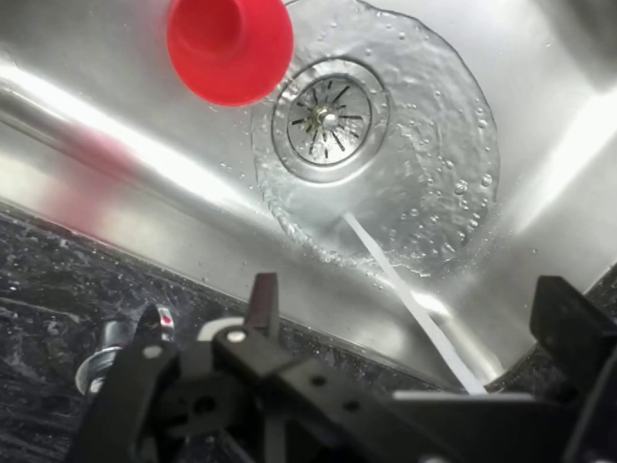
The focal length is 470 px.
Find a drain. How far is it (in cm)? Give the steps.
Position in the image: (330, 126)
Opposite edges: (285, 165), (374, 76)
Span in pixels = √((374 - 285)² + (165 - 76)²) = 126 px
Actual span ≈ 11.0 cm
Distance = focal length × actual span / span in pixels = 470 × 11.0 / 126 = 41.0 cm
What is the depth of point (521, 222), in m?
0.546
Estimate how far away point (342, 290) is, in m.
0.487
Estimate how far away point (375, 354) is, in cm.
39.3
